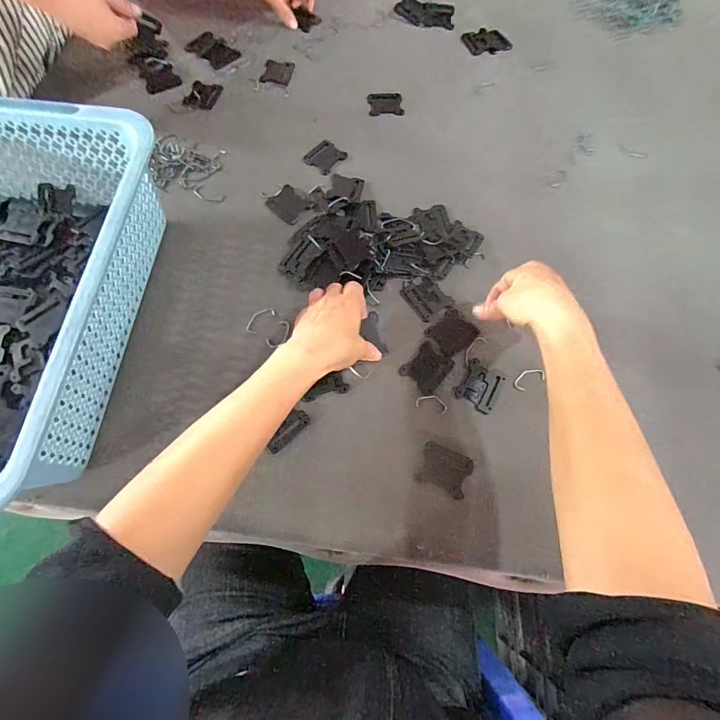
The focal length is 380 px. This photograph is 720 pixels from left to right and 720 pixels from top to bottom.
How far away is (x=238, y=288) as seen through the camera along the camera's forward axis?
44.7 cm

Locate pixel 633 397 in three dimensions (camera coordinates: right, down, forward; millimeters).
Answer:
(306, 42, 427)

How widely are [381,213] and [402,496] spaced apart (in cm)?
34.9

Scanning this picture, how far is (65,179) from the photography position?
449mm

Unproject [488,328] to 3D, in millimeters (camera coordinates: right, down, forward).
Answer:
(148, -36, 438)

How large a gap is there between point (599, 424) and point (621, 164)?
45.2 cm

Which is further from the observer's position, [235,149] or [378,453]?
[235,149]

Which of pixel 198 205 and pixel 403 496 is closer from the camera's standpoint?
pixel 403 496

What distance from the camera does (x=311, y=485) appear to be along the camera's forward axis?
37.4 centimetres

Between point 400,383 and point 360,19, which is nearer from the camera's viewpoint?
point 400,383

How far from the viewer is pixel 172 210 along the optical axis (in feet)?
1.582

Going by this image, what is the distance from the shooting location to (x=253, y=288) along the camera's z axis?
0.448 metres

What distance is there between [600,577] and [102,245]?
44.7 centimetres

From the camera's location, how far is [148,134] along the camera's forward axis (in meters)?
0.383

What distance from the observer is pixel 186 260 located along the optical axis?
0.451 metres

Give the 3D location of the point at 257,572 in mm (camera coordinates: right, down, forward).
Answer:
(-126, 260, 467)

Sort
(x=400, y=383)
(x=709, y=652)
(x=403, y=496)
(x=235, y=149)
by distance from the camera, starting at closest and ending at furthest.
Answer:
1. (x=709, y=652)
2. (x=403, y=496)
3. (x=400, y=383)
4. (x=235, y=149)

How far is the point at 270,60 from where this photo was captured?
59.8cm

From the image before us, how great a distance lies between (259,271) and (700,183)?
1.910ft

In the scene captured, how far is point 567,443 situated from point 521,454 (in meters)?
0.113

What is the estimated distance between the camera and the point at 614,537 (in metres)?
0.236

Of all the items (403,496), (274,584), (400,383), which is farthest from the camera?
(274,584)

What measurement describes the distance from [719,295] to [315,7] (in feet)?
2.489
